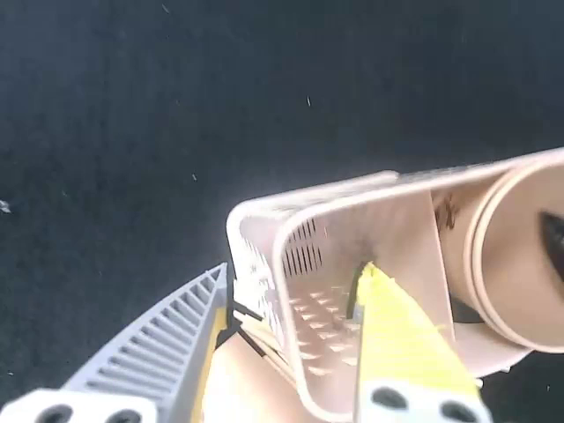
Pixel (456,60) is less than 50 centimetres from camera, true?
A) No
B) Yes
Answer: B) Yes
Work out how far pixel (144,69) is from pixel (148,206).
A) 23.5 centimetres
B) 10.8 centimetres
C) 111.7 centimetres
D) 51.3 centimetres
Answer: B) 10.8 centimetres
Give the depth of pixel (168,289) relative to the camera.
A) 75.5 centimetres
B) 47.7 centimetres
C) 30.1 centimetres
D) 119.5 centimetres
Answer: C) 30.1 centimetres
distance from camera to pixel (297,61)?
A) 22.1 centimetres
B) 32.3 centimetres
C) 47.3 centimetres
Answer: B) 32.3 centimetres
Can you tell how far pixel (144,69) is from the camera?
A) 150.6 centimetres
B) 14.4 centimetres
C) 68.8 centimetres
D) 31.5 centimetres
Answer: D) 31.5 centimetres
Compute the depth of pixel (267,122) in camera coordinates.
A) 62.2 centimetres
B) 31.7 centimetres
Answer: B) 31.7 centimetres
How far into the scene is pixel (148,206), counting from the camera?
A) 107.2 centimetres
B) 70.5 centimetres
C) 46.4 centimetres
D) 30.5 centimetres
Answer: D) 30.5 centimetres
